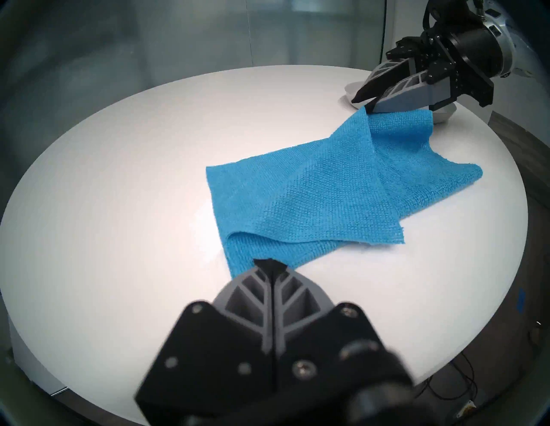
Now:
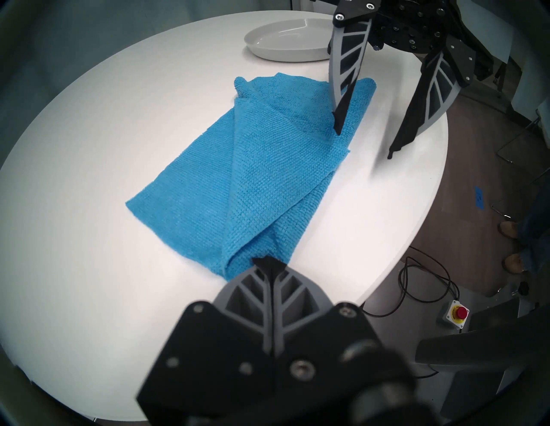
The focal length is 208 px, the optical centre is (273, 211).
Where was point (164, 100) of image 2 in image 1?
[261, 122]
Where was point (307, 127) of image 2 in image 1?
[404, 178]
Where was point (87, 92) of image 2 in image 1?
[186, 94]
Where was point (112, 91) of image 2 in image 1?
[211, 101]
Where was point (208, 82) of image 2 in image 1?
[304, 117]
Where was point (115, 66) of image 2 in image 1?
[216, 82]
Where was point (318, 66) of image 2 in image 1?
hidden
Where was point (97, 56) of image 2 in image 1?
[198, 68]
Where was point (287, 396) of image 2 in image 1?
on the gripper
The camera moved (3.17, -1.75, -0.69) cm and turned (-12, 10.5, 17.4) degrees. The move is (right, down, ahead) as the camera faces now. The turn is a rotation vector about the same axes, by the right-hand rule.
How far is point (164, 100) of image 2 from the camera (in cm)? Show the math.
Match in image 1: (261, 122)
Lens distortion: too large to triangulate
Depth by eye ≈ 25.2 cm
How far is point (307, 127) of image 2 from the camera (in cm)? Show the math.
Match in image 1: (404, 178)
Lens distortion: too large to triangulate
Depth by eye ≈ 17.8 cm
